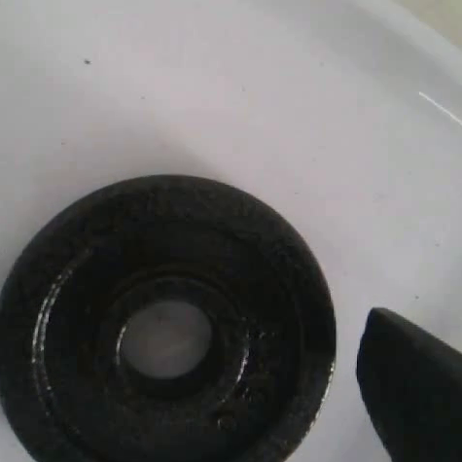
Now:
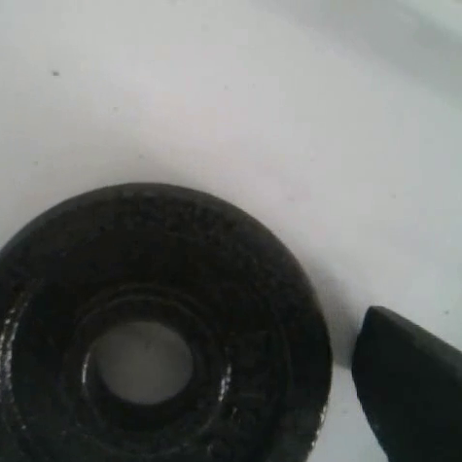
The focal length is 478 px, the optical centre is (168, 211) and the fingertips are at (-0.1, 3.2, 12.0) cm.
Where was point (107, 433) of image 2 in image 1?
[133, 403]
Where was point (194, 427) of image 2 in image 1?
[212, 401]
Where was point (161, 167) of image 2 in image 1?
[181, 158]
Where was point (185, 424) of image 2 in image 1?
[203, 398]
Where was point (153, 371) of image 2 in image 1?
[172, 348]
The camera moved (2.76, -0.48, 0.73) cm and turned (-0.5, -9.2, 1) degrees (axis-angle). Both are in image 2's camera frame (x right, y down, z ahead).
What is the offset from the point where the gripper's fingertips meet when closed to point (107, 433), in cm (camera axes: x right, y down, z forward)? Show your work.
In image 1: (133, 403)
Lens distortion: small
With the camera's turn undone = (133, 403) rotated by (0.5, 9.2, -1) degrees = (213, 398)
Parallax in x = 213 - 107 = 106 px
Pixels from centre = 213 - 168 = 45 px
Depth = (focal length · move right - pixels from centre · move ahead) / parallax = (478 · 2.76 - 45 · 0.73) / 106 = (1319.28 - 32.85) / 106 = 1286.43 / 106 = 12.1 cm
Right of the camera = (x - centre x) · depth / focal length = (107 - 168) · 12.1 / 478 = -1.5 cm
Down from the camera = (y - centre y) · depth / focal length = (433 - 211) · 12.1 / 478 = 5.6 cm
From the fingertips = (right, down, depth) - fingertips = (-1.5, 5.6, 12.1) - (-0.1, 3.2, 12.0) = (-1.4, 2.4, 0.1) cm
Would the fingertips close on that exact spot? no
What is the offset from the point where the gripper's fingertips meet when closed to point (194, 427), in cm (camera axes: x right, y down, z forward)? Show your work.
In image 1: (212, 401)
Lens distortion: small
With the camera's turn undone = (212, 401) rotated by (0.5, 9.2, -1) degrees = (294, 400)
Parallax in x = 294 - 194 = 100 px
Pixels from centre = 294 - 168 = 126 px
Depth = (focal length · move right - pixels from centre · move ahead) / parallax = (478 · 2.76 - 126 · 0.73) / 100 = (1319.28 - 91.98) / 100 = 1227.3 / 100 = 12.3 cm
Right of the camera = (x - centre x) · depth / focal length = (194 - 168) · 12.3 / 478 = 0.7 cm
Down from the camera = (y - centre y) · depth / focal length = (427 - 211) · 12.3 / 478 = 5.6 cm
From the fingertips = (right, down, depth) - fingertips = (0.7, 5.6, 12.3) - (-0.1, 3.2, 12.0) = (0.8, 2.4, 0.3) cm
Would the fingertips close on that exact spot? no
